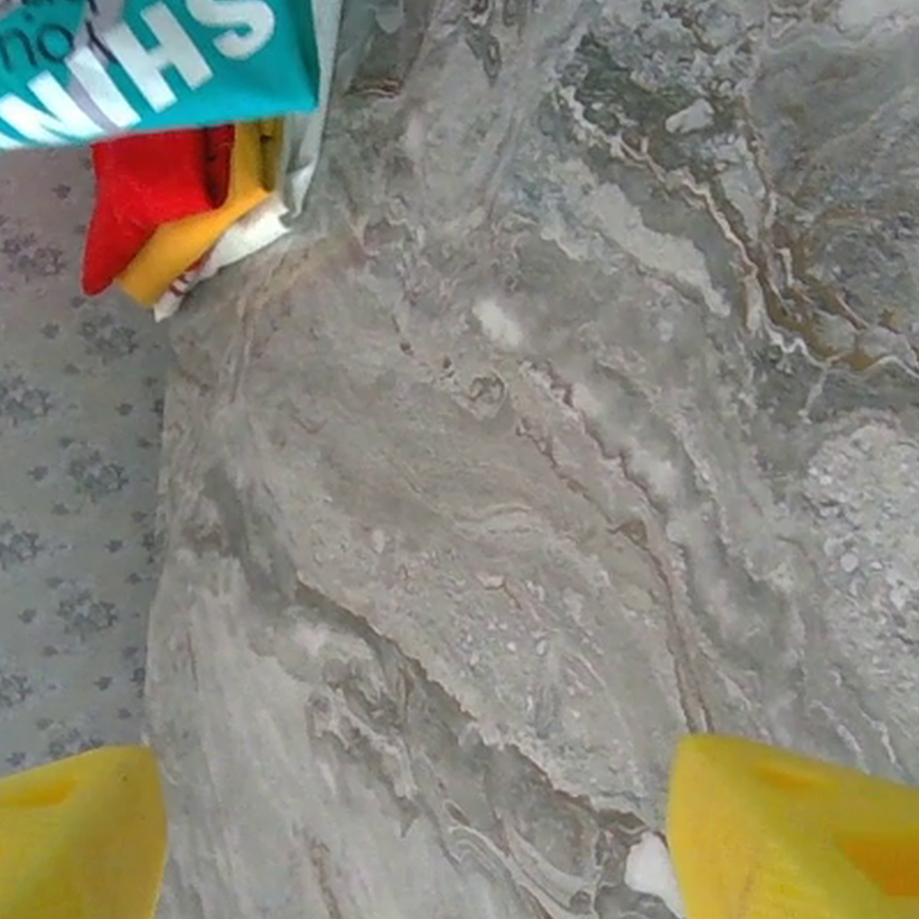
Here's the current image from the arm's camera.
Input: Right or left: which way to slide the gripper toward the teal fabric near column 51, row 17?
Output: Hmm, left.
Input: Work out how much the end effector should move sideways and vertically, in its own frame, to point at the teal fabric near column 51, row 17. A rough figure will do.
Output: Move the gripper 5 in to the left and 3 in up.
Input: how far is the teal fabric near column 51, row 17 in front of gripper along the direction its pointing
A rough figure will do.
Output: 11 in ahead.
